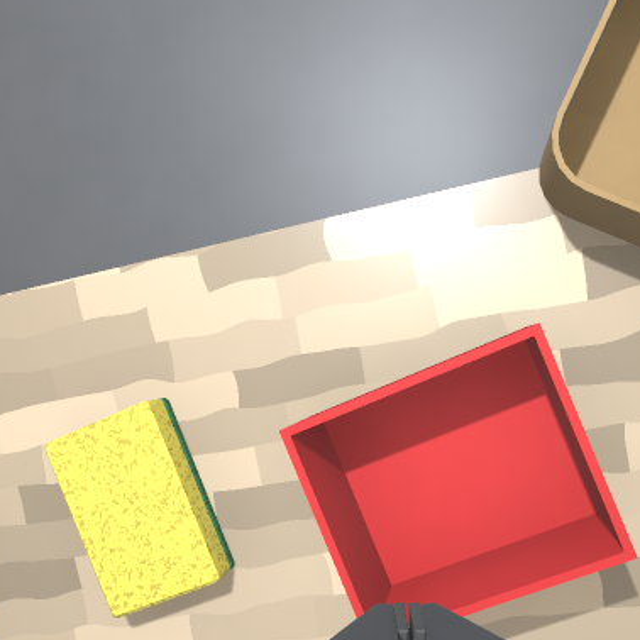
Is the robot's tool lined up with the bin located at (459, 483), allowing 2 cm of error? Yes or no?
No.
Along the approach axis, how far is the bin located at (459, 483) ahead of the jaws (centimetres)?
Approximately 18.9 cm.
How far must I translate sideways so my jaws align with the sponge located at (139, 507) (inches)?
My estimate is 5.0 in left.
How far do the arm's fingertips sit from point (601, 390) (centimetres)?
About 21.5 cm.
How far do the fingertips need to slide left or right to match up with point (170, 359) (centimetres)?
Maybe 11.6 cm left.
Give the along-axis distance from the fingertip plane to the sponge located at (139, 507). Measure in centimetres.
Approx. 19.7 cm.
